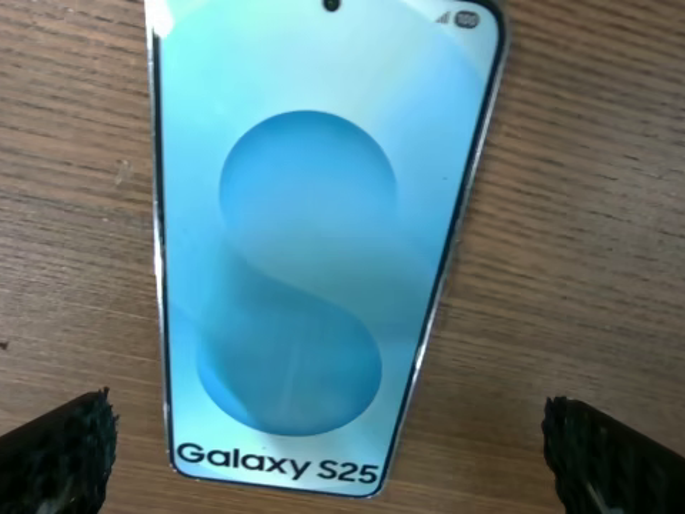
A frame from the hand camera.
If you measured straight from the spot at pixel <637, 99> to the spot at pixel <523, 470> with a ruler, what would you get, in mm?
roughly 123 millimetres

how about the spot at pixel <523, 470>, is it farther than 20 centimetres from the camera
no

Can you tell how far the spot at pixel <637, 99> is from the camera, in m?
roughly 0.106 metres

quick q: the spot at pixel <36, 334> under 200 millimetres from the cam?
yes

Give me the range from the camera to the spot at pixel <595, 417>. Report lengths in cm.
roughly 8.4 centimetres

